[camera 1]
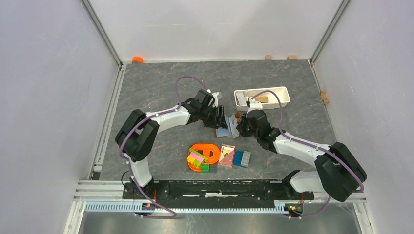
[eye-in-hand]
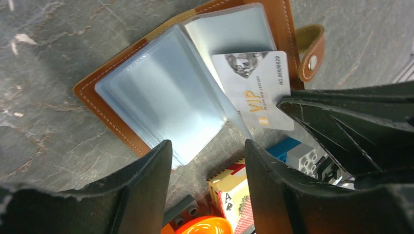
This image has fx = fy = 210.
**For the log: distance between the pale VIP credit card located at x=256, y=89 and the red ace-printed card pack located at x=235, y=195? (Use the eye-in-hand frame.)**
~4.8 inches

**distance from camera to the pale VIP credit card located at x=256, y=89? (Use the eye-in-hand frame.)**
It's about 6.5 inches away.

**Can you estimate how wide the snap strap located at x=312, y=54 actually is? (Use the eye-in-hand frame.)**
Probably around 0.7 inches.

